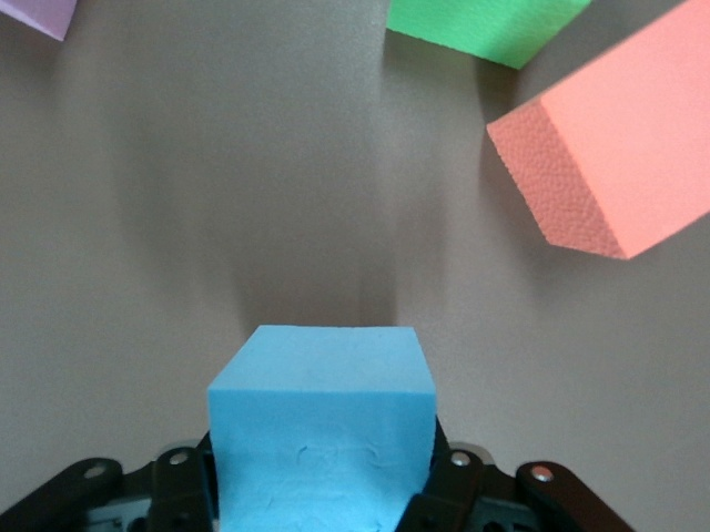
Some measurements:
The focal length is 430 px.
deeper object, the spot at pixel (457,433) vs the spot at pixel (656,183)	the spot at pixel (457,433)
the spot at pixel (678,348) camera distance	20 cm
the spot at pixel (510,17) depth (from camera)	15 cm
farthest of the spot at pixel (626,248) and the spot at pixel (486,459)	the spot at pixel (626,248)
